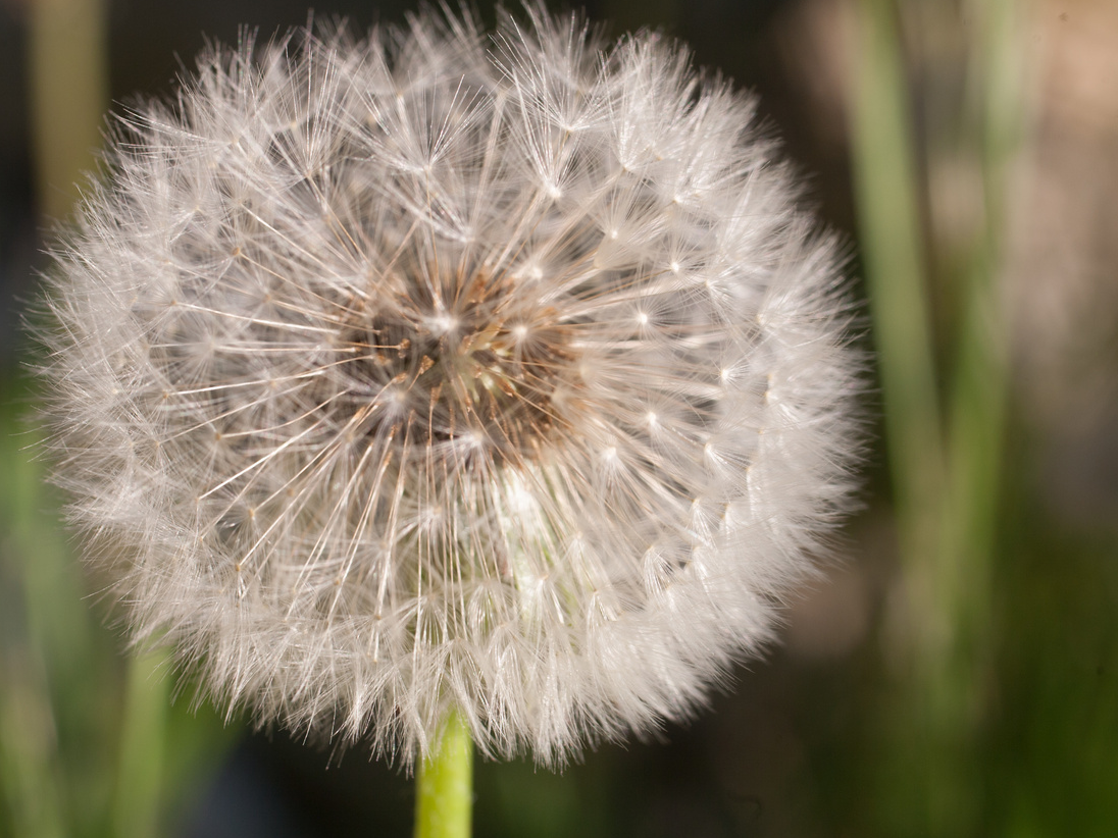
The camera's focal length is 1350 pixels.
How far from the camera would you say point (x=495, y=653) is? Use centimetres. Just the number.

7

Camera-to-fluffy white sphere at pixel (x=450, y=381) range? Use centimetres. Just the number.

7

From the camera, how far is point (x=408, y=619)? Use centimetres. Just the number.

7

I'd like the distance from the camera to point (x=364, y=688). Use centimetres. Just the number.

7

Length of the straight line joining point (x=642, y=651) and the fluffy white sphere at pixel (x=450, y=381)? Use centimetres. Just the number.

2

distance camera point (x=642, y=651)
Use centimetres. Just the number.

7

